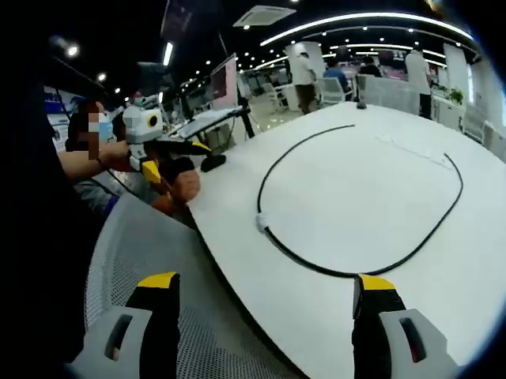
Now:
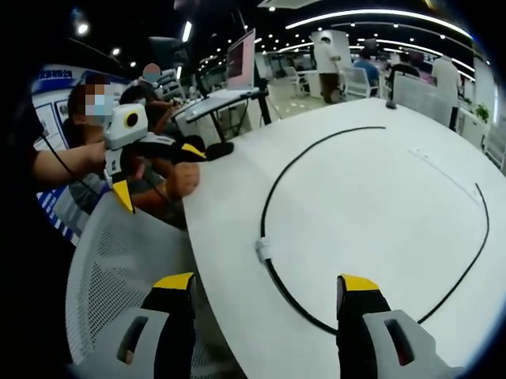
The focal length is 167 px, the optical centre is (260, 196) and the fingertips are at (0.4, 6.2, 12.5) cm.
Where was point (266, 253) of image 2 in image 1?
[264, 224]
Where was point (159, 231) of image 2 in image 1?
[172, 228]
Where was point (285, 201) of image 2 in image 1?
[276, 191]
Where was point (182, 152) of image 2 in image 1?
[193, 147]
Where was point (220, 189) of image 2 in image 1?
[219, 189]
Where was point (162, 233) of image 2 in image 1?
[175, 229]
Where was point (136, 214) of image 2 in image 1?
[152, 212]
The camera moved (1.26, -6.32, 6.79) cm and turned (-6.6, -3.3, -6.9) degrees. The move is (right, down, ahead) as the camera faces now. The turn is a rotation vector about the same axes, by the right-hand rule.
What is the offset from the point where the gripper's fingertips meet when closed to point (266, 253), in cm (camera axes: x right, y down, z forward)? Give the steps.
Match in image 1: (264, 224)
Lens distortion: small
With the camera's turn undone = (264, 224) rotated by (6.6, 3.3, 6.9) degrees = (271, 205)
Disparity in y = 205 - 253 = -48 px
Pixels from centre = 205 - 196 = 9 px
Depth = (focal length * move down - pixels from centre * move ahead) / disparity = (167 * (-6.32) - 9 * 6.79) / (-48) = (-1055.44 - 61.11) / (-48) = -1116.55 / (-48) = 23.3 cm
Right of the camera ≈ 0.9 cm
Down from the camera ≈ 8.4 cm
Offset = (right, down, depth) - fingertips = (0.9, 8.4, 23.3) - (0.4, 6.2, 12.5) = (0.5, 2.2, 10.8) cm
If I closed now, would that point be between the fingertips? no
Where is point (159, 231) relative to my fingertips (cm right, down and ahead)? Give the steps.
Match in image 1: (172, 228)
Lens distortion: too large to triangulate
Depth ≈ 26.4 cm
Right of the camera ≈ -18.7 cm
Down from the camera ≈ 6.6 cm
Offset = (right, down, depth) - fingertips = (-18.7, 6.6, 26.4) - (0.4, 6.2, 12.5) = (-19.1, 0.4, 13.9) cm
If I closed now, would that point be between the fingertips? no
